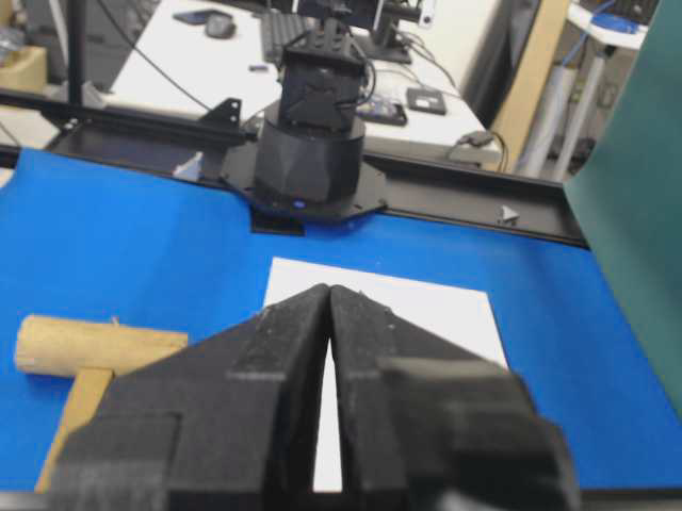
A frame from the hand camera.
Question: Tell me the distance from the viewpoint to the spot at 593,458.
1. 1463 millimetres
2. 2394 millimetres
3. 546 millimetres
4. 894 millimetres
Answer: 3.

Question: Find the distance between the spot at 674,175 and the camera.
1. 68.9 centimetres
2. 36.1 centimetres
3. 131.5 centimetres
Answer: 1.

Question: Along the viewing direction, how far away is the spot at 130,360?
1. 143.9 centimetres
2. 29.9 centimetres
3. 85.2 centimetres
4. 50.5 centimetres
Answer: 4.

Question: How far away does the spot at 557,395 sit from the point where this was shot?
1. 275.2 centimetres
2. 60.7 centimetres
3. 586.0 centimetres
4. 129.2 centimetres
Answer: 2.

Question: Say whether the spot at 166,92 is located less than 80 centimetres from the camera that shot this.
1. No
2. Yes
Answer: 1.

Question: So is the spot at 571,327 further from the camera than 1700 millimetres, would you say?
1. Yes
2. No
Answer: 2.

